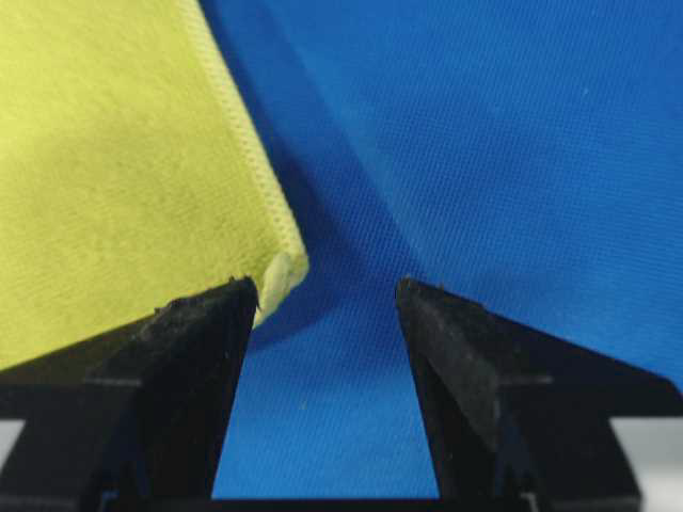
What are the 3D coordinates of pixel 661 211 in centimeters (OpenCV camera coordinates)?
(9.3, -1.6, 19.8)

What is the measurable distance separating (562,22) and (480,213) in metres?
0.06

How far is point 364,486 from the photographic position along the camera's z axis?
192 mm

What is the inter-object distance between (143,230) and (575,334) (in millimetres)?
125

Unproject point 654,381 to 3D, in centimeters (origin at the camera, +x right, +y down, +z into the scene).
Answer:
(3.9, 1.4, 8.4)

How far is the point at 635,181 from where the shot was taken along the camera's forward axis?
199 mm

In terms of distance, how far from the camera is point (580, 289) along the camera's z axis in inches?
7.73

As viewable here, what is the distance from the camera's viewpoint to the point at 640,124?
0.662 feet

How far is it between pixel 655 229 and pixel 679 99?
0.131 feet

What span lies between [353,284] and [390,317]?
1.4cm

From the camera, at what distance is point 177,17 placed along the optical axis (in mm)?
202

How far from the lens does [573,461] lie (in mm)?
71

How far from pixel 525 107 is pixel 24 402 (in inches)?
6.50

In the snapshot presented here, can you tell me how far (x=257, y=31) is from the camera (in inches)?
8.18

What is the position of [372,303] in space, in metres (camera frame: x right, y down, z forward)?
(0.010, 0.011, 0.197)

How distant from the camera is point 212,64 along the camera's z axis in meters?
0.20

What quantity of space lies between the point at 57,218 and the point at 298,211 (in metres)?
0.07

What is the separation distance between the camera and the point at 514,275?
0.20 metres
